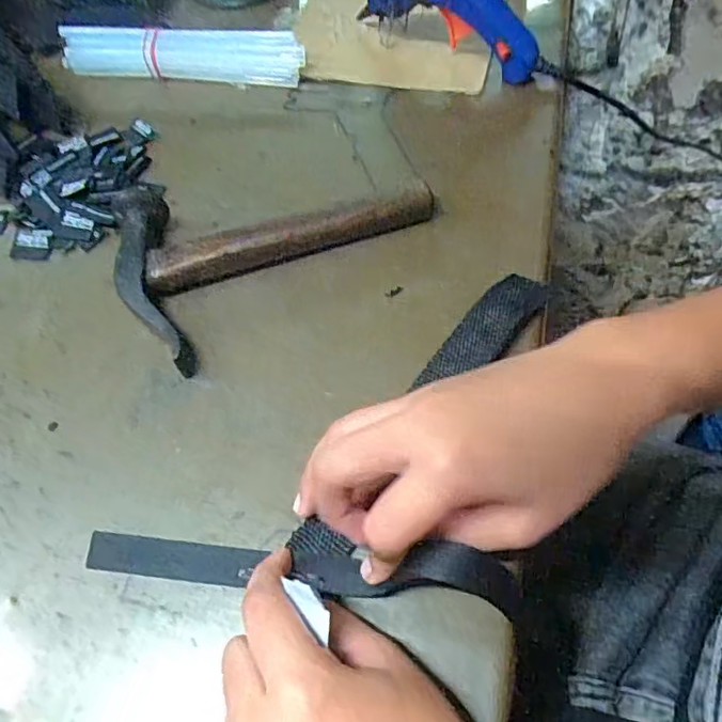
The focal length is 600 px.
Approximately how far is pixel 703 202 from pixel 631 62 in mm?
145

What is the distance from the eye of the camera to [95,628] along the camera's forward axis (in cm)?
26.2

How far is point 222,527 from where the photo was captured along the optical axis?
28.1 cm

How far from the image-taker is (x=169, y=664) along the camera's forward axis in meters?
0.253

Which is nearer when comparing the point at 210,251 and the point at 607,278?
the point at 210,251

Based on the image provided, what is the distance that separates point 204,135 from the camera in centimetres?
43.3

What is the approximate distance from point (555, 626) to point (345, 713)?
0.213m

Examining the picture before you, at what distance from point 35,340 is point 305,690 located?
262 mm

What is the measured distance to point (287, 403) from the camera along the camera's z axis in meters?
0.311

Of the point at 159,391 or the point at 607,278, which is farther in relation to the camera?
the point at 607,278

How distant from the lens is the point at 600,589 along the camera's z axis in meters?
0.361

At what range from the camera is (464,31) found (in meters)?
0.427

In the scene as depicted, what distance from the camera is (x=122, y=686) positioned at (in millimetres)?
250

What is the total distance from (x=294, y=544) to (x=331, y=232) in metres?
0.177

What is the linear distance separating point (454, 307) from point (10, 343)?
254mm

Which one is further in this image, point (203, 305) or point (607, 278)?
point (607, 278)

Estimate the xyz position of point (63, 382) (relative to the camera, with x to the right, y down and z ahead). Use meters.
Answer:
(-0.163, 0.012, 0.330)

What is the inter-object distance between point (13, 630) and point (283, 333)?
0.608ft

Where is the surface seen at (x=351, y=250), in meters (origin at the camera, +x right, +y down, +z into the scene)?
(-0.005, -0.065, 0.355)

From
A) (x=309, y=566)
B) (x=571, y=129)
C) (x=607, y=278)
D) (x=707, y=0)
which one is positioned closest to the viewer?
(x=309, y=566)

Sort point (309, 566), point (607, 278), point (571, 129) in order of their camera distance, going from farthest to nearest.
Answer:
point (607, 278)
point (571, 129)
point (309, 566)

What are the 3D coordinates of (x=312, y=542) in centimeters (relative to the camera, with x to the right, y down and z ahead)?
(-2.1, 7.9, 26.5)

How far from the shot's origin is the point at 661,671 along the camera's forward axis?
337 millimetres
